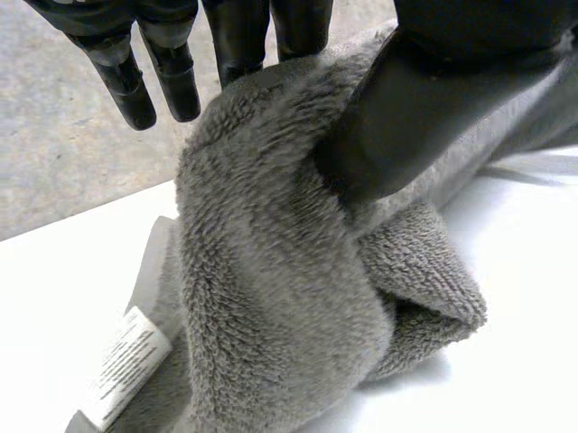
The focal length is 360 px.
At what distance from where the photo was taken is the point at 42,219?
0.59 m

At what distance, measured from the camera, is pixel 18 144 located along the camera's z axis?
55.0 cm

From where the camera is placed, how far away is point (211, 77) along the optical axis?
68.3 centimetres

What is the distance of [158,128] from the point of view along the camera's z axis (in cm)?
65.6

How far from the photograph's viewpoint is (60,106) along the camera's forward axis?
1.857 ft

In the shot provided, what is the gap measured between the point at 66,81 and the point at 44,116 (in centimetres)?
6.6

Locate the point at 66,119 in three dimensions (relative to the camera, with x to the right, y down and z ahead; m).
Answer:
(-0.366, -0.164, 0.575)

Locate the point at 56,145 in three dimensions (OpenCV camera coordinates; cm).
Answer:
(-38.3, -12.2, 57.7)

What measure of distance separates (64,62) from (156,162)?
0.21 metres

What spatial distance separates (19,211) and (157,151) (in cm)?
24.3

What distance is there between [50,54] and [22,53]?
35 millimetres

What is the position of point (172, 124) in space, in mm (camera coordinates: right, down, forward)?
(-222, -179, 667)

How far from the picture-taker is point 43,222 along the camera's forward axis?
1.944ft

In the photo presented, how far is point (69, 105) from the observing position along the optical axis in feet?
1.88

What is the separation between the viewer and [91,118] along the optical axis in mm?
594

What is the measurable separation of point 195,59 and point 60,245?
15.94 inches

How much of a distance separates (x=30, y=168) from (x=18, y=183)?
1.19 inches

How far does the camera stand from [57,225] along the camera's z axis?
57.7 centimetres
